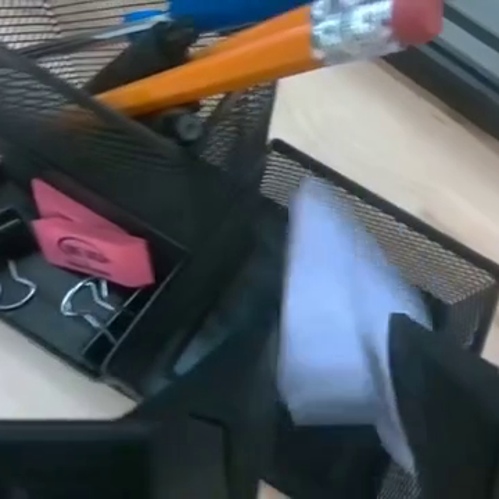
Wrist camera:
Fingertips: closer than 0.054 metres to the small pink eraser at pixel <104, 254>? Answer in JSON.
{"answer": false}
